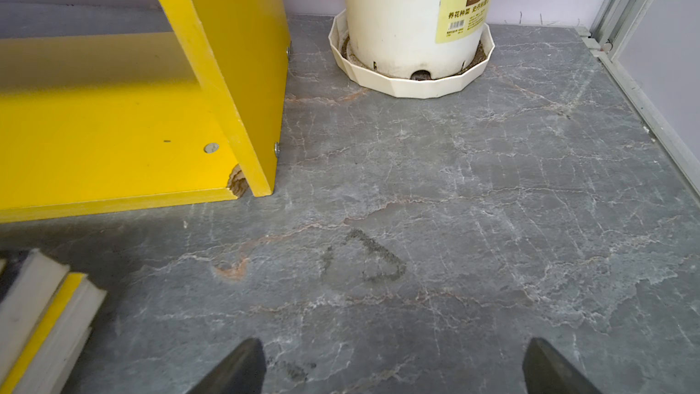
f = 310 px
Query: Which way, left or right, should a helper shove the book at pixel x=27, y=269, as seen by the camera, so the gap between it and the gripper shrinks?
(a) right (b) left
Result: (a) right
Query: If the image centre were the origin and the x-axis pointed left, would the book's x value be negative or positive?
(a) positive (b) negative
Result: (a) positive
